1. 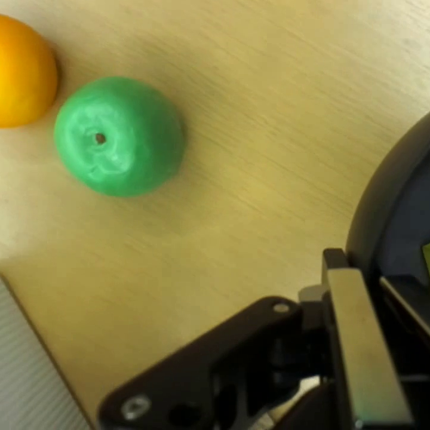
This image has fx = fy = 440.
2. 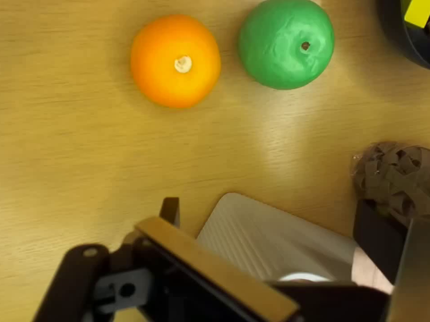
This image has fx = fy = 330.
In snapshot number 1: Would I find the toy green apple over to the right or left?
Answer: Left
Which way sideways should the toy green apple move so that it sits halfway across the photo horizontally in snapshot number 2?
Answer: Left
